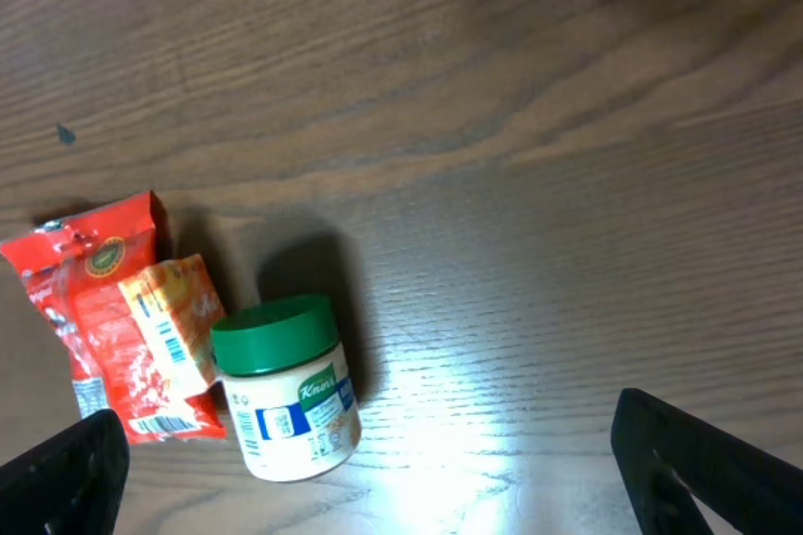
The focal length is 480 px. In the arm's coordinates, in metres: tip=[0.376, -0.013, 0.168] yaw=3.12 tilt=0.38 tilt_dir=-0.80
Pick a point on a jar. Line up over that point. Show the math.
Jar: pixel (277, 341)
Where the gripper would land: (447, 278)
Offset right in the picture ≈ -0.073 m
Offset up in the picture ≈ -0.025 m
Picture right, in the arm's axes = (cos(yaw), sin(yaw)) = (cos(3.12), sin(3.12)) = (-1.000, 0.022)
Picture up, in the arm's axes = (-sin(yaw), cos(yaw)) = (-0.022, -1.000)
Move = offset right × picture right + offset up × picture up = -0.073 × (-1.000, 0.022) + (-0.025) × (-0.022, -1.000) = (0.074, 0.023) m
Target = tip + move = (0.376, -0.013) + (0.074, 0.023) = (0.450, 0.010) m
Distance to move = √(0.074² + 0.023²) = 0.077 m
Lined up to begin with (within 0.02 m)? 0.077 ≥ 0.02, so no
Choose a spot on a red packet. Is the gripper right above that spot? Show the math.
Red packet: pixel (88, 250)
Where the gripper would land: (447, 278)
Offset right in the picture ≈ -0.226 m
Offset up in the picture ≈ 0.007 m
Picture right, in the arm's axes = (cos(yaw), sin(yaw)) = (cos(3.12), sin(3.12)) = (-1.000, 0.022)
Picture up, in the arm's axes = (-sin(yaw), cos(yaw)) = (-0.022, -1.000)
Move = offset right × picture right + offset up × picture up = -0.226 × (-1.000, 0.022) + 0.007 × (-0.022, -1.000) = (0.226, -0.012) m
Target = tip + move = (0.376, -0.013) + (0.226, -0.012) = (0.602, -0.025) m
Distance to move = √(0.226² + (-0.012)²) = 0.226 m
Lined up (within 0.02 m)? 0.226 ≥ 0.02, so no
